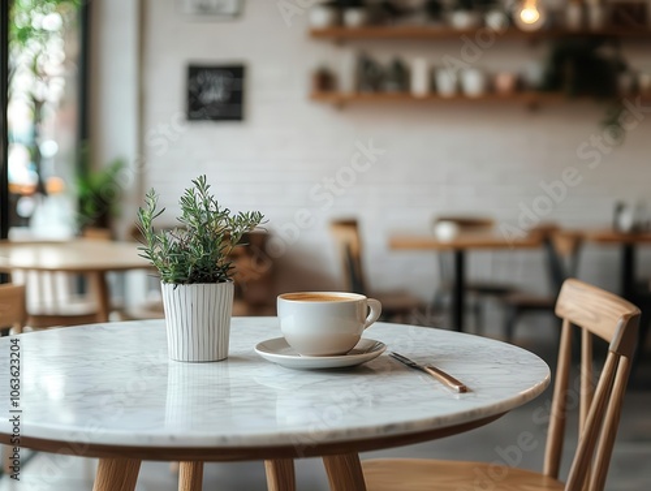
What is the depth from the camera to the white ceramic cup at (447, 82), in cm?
568.4
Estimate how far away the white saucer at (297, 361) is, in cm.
134.6
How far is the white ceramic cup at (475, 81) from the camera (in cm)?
566.8
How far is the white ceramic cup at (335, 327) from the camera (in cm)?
134.1
